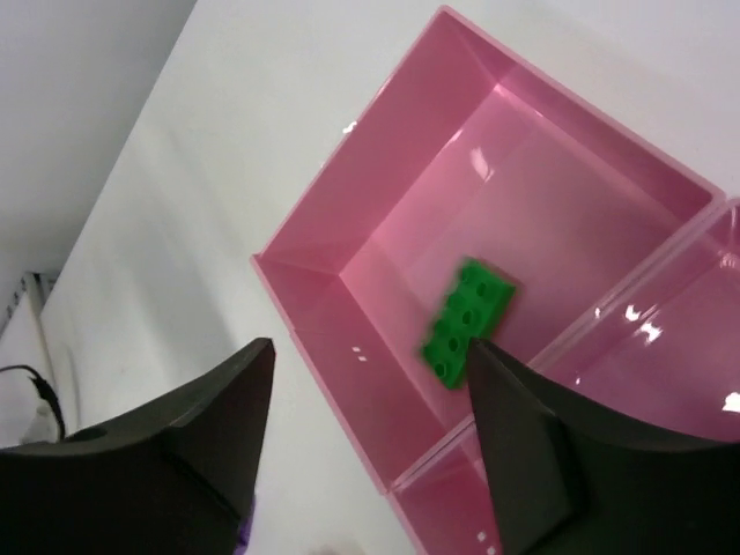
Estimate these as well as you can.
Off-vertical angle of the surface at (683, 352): 89°
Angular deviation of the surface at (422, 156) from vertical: 3°
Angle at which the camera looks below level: 52°
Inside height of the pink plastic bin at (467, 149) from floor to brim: 68 millimetres
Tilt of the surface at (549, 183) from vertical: 90°
